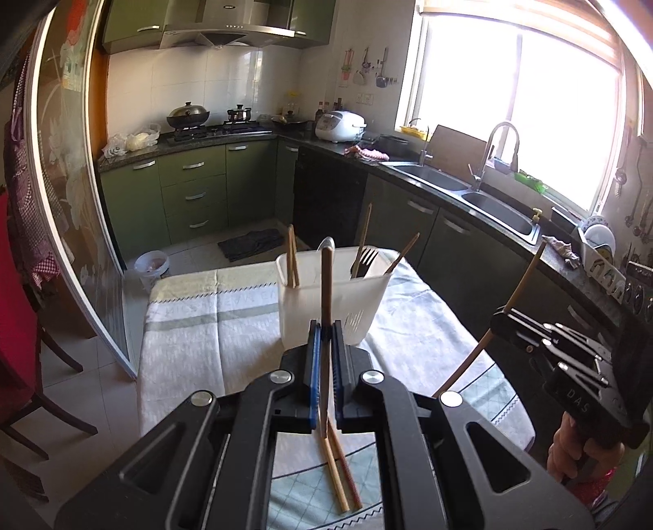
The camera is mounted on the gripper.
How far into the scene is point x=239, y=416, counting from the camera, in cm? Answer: I'd say 6.0 cm.
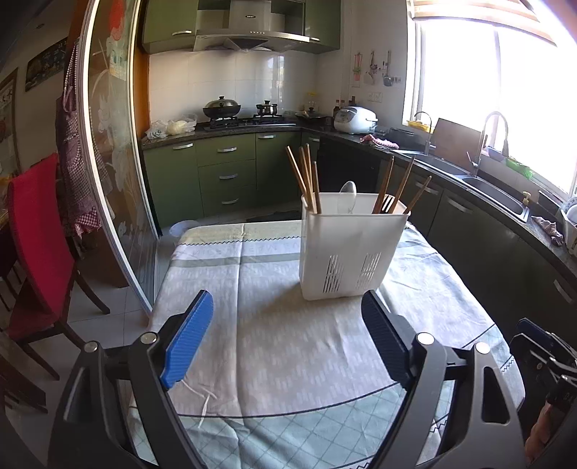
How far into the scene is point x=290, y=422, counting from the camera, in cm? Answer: I'd say 18.4 cm.
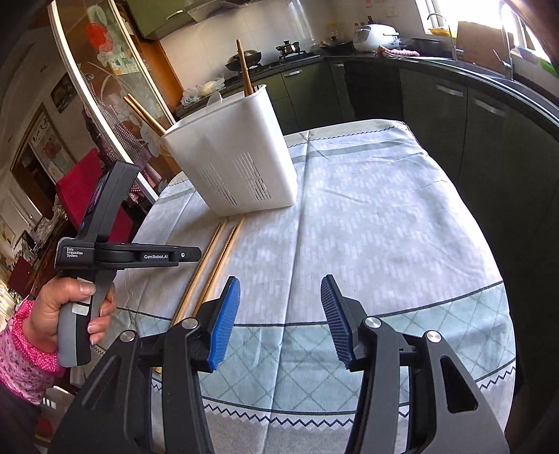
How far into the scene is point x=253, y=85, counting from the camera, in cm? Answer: I'd say 136.4 cm.
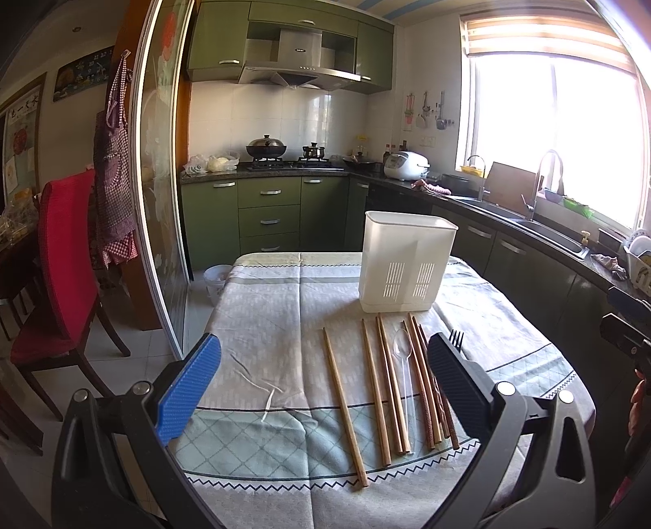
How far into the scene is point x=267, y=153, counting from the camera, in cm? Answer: I'd say 173.6 cm.
